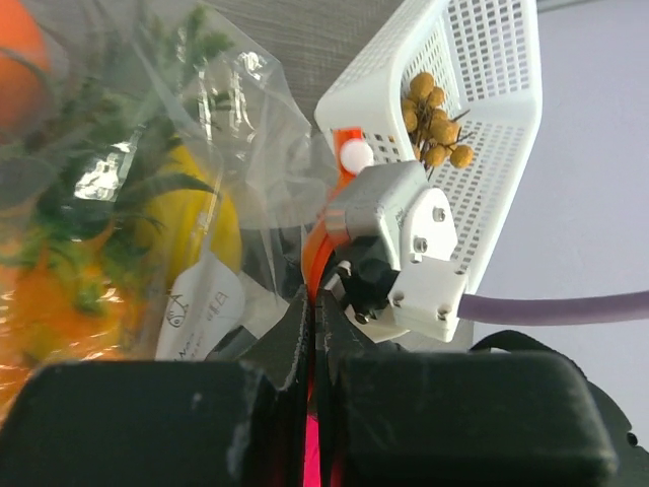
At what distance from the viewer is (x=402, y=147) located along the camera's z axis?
0.26 meters

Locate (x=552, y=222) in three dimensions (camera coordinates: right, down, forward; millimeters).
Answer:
(393, -40, 685)

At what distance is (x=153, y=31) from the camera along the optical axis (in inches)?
9.18

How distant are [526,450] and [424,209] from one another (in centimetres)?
11.6

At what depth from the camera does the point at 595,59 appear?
1.993ft

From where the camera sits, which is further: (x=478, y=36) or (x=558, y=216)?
(x=558, y=216)

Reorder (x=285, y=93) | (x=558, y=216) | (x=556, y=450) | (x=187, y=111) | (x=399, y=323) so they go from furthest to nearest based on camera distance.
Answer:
(x=558, y=216) → (x=285, y=93) → (x=187, y=111) → (x=399, y=323) → (x=556, y=450)

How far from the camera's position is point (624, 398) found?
2.182ft

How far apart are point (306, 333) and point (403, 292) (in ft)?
0.12

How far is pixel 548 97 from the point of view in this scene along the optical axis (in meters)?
0.66

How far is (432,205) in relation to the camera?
0.15m

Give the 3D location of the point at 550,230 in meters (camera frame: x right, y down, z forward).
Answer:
(0.392, -0.026, 0.689)

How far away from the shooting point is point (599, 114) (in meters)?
0.62

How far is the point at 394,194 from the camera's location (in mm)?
131

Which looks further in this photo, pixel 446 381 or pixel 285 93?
pixel 285 93

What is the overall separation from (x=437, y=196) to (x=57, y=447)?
13.9cm

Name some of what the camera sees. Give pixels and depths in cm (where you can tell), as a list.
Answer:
- white label (203, 304)
- green spiky crown (112, 193)
- orange fruit (41, 315)
- zip-top bag (203, 132): 26.6 cm

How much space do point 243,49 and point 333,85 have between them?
0.09 meters
